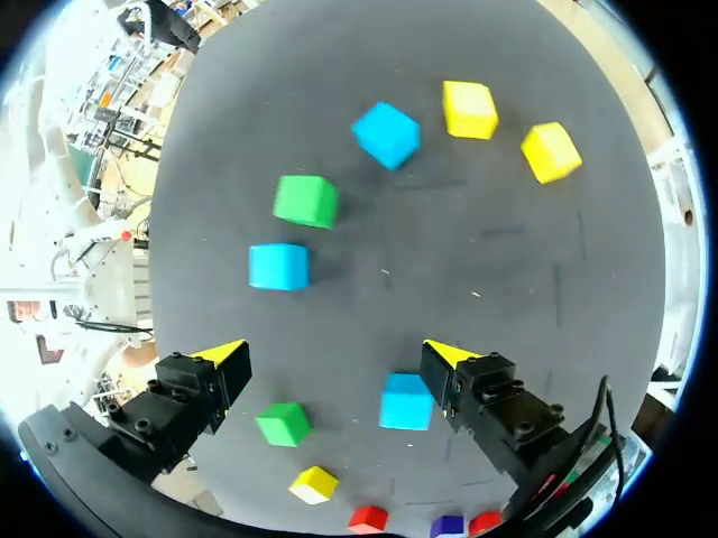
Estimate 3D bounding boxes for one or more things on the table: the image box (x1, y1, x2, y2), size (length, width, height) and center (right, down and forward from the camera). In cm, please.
- yellow cube: [443, 81, 498, 139]; [3.8, 3.8, 2.9]; [8.0, -10.9, 12.8] cm
- blue cube: [351, 102, 421, 170]; [3.7, 3.6, 2.9]; [2.2, -8.7, 14.4] cm
- green cube: [273, 176, 339, 229]; [3.6, 3.1, 3.1]; [-3.4, -4.4, 15.8] cm
- blue cube: [249, 243, 310, 291]; [3.4, 3.0, 3.1]; [-5.4, -0.1, 16.3] cm

